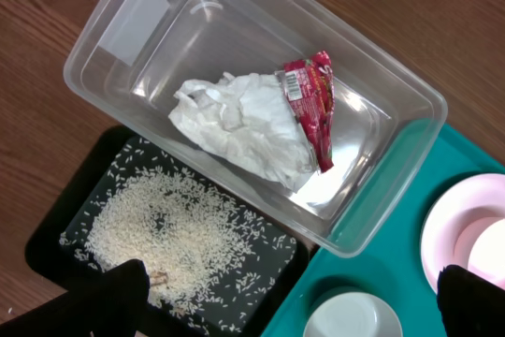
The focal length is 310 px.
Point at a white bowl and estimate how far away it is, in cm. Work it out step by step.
Pixel: (354, 315)
Endpoints: (311, 314), (396, 314)
Apparent span = 396 − 311 = 85 px
Actual span ≈ 10.6 cm
Distance from the camera = focal length × actual span ÷ apparent span = 310 × 10.6 ÷ 85 = 38.7 cm
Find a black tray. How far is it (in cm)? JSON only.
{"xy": [51, 260], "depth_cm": 35.6}
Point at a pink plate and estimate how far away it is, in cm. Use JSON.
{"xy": [490, 196], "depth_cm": 40.0}
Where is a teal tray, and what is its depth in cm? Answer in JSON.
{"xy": [383, 271], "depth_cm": 40.2}
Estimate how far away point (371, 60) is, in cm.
29.7
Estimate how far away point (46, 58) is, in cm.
35.2
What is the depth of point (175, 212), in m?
0.371
